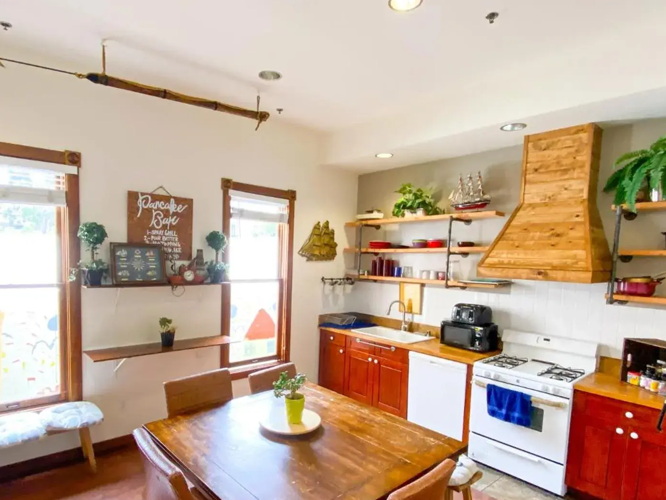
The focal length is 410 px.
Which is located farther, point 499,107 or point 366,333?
point 366,333

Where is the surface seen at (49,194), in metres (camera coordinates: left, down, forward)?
(2.04, -0.39, 2.84)

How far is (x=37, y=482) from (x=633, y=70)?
462cm

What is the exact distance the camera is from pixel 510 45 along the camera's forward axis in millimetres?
2671

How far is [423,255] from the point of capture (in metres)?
4.40

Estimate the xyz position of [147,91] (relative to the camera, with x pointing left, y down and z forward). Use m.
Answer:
(1.26, -1.05, 2.78)

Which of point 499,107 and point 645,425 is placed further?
point 499,107

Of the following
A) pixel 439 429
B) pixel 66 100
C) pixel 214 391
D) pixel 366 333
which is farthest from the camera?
pixel 366 333

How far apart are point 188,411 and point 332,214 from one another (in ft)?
9.60

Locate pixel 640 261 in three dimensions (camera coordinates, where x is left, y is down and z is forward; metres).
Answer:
(-2.19, 0.11, 3.13)

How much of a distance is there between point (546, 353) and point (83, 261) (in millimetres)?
3745

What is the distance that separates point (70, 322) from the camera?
9.58 feet

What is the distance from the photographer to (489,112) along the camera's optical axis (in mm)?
3207

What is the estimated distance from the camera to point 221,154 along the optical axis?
3785 millimetres

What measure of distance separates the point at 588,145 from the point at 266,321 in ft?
10.2

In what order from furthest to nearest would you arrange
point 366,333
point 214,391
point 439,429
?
point 366,333 > point 439,429 > point 214,391

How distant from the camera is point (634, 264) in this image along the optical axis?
3.16 m

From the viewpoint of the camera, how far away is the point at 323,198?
4.65 meters

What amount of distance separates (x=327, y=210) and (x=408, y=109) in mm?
1419

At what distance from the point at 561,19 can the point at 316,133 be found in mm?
2570

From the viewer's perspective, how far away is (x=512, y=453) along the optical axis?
3049mm

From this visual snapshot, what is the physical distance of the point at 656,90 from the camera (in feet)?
8.36

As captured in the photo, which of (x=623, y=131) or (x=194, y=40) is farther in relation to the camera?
(x=623, y=131)
